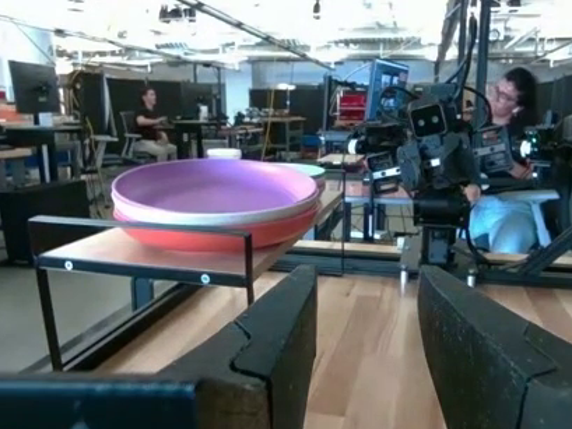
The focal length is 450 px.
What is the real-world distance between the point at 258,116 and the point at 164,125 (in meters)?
0.95

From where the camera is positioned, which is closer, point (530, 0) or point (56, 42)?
point (530, 0)

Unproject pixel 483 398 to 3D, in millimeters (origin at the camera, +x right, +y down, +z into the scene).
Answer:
(32, 30, 70)

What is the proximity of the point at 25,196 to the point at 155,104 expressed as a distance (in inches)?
63.29

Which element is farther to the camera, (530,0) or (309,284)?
(530,0)

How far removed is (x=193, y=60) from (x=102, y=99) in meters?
1.02

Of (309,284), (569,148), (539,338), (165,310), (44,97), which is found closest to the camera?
(539,338)

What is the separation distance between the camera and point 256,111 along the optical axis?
485.9 cm

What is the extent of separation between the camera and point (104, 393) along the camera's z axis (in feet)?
0.12

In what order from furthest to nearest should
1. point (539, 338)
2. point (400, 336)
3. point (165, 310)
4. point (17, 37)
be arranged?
point (17, 37)
point (165, 310)
point (400, 336)
point (539, 338)

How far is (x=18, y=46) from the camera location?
4.82 meters

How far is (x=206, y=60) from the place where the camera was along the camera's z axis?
4.99 m

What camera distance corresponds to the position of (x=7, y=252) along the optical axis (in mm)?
3873

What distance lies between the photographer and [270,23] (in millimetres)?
4822

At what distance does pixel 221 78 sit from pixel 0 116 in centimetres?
207.5

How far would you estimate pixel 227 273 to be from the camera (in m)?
0.37

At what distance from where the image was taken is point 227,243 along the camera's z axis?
1.238 feet

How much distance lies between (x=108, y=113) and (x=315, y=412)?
4633mm

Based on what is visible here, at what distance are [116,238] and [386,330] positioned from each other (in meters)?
0.34

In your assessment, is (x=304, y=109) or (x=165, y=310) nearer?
(x=165, y=310)

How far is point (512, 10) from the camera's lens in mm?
4373

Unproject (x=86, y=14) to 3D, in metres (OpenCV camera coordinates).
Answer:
(-2.076, -2.094, 4.910)

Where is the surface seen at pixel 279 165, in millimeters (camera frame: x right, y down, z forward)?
(-6, -54, 503)
